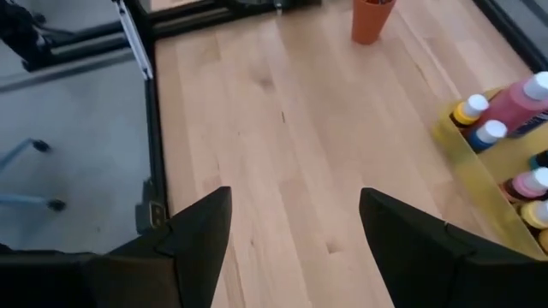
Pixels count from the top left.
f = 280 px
The shallow yellow plastic bin at column 484, row 169 sits toward which compass direction, west or east, if this photo was taken with the camera level and looking north?
Options: east | west
=> east
Should a rope on the shallow yellow plastic bin at column 484, row 169 be pulled leftwards to centre it in the frame?
Options: no | yes
=> yes
If a conveyor moved the small red bottle at column 520, row 102 sideways until it reached the gripper, would it carry the small red bottle at column 520, row 102 right or left in the camera image?
Options: left | right
=> left
Would nudging the camera leftward bring the small red bottle at column 520, row 102 closer to the middle of the view?
Options: yes | no
=> no
